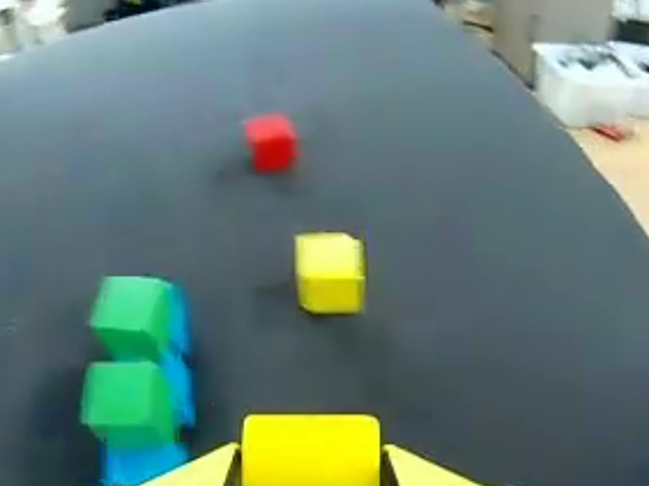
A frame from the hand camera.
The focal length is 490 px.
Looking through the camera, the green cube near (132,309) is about 21.6 centimetres away.
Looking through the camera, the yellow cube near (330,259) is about 26.5 centimetres away.
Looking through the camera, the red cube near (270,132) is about 34.6 centimetres away.
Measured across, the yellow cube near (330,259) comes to 3.6 centimetres.
